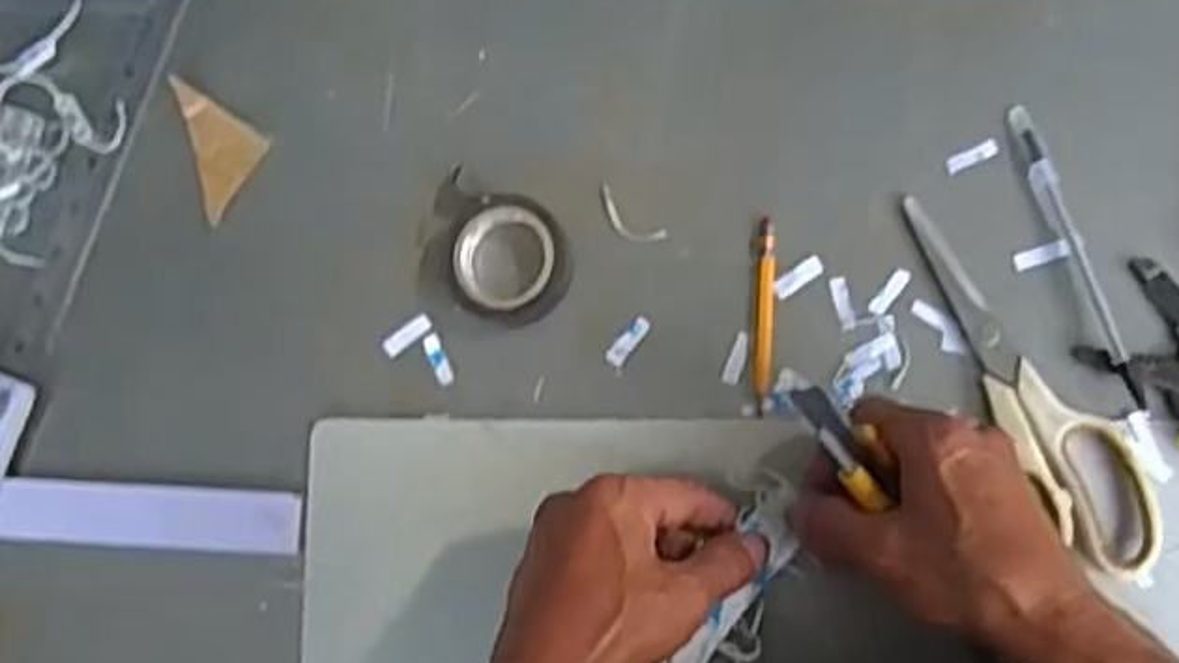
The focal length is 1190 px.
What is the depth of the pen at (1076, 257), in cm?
53.9
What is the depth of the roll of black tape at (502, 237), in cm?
57.2
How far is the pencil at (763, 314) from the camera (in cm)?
55.4
